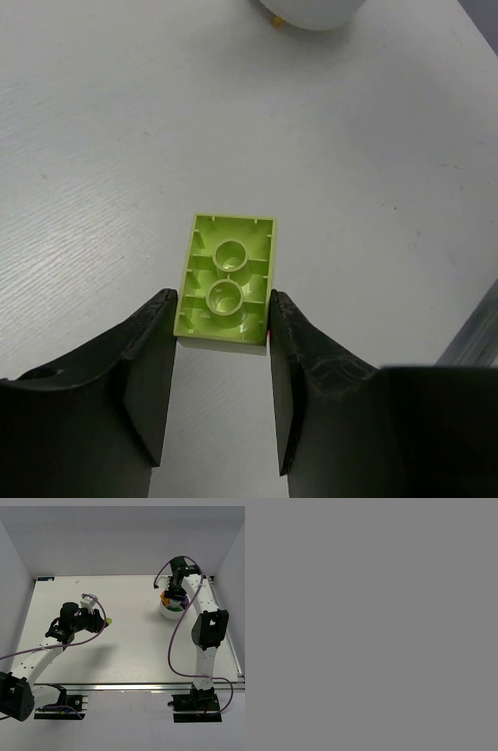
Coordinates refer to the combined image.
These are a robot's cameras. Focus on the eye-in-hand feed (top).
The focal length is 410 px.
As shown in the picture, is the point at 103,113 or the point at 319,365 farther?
the point at 103,113

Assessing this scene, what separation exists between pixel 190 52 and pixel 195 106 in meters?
0.057

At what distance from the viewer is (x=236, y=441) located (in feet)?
1.039

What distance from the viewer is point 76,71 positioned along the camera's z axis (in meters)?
0.337

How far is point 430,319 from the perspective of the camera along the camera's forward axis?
424mm

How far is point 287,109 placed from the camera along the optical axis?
1.364 ft

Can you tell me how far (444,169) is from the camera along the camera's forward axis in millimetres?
487

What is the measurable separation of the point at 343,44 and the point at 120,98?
0.894 ft

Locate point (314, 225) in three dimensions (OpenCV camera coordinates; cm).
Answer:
(6.3, -2.2, 39.5)

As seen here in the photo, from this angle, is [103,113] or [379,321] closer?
[103,113]

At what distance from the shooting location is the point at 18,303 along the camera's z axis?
280mm

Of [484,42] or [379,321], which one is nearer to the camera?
[379,321]

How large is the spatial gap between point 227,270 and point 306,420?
0.259 ft

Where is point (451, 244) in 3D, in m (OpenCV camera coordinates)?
(0.229, -0.005, 0.462)

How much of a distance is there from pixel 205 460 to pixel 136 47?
35.4 centimetres

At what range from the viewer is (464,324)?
1.446 feet

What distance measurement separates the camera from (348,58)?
1.538 feet
